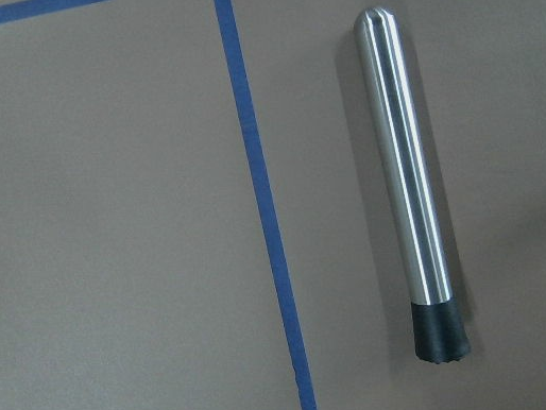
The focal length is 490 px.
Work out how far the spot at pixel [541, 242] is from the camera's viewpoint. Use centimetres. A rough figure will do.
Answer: around 31 cm
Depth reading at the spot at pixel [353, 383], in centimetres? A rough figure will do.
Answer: around 32 cm
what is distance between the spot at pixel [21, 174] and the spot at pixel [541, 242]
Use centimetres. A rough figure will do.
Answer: around 32 cm
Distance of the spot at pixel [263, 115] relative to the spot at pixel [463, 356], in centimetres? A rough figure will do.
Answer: around 19 cm
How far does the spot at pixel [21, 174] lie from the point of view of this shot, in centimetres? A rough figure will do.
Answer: around 30 cm
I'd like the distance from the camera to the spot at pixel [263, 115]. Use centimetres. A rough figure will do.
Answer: around 29 cm
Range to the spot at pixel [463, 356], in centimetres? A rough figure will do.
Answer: around 30 cm
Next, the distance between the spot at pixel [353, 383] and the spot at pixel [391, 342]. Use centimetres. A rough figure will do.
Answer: around 4 cm
